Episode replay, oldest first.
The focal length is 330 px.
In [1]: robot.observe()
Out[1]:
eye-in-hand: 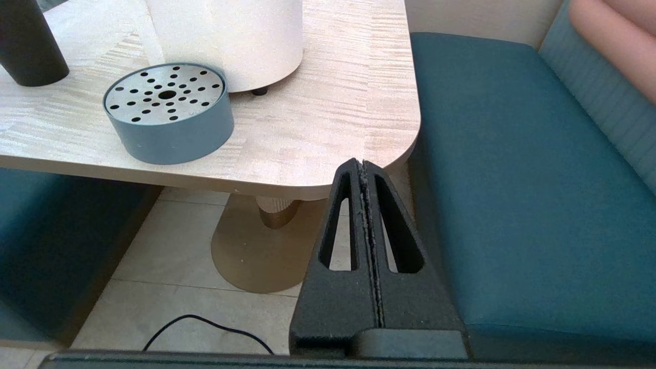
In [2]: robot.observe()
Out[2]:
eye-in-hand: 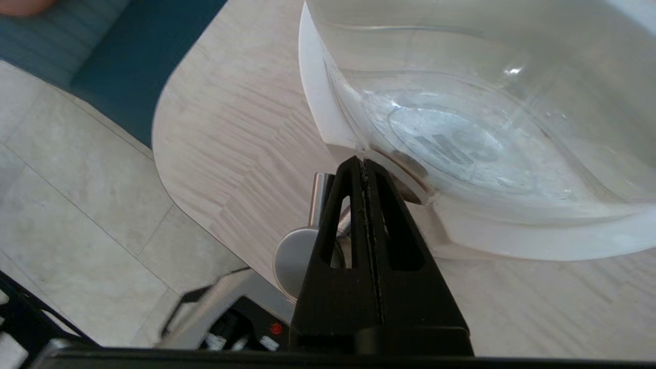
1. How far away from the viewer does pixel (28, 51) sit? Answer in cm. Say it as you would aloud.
Eighty-five centimetres.
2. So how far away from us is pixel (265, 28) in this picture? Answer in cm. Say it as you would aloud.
Forty-five centimetres.
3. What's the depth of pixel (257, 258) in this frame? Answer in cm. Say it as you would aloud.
Thirty-nine centimetres.
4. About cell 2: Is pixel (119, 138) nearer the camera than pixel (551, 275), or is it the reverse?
Pixel (551, 275).
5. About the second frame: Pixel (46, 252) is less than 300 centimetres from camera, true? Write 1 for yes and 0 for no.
1
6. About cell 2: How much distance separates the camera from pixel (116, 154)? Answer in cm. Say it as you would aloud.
One hundred thirty-eight centimetres.
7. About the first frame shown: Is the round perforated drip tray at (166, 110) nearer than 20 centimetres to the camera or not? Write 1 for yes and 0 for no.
0
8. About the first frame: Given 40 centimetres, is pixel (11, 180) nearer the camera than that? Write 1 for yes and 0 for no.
0
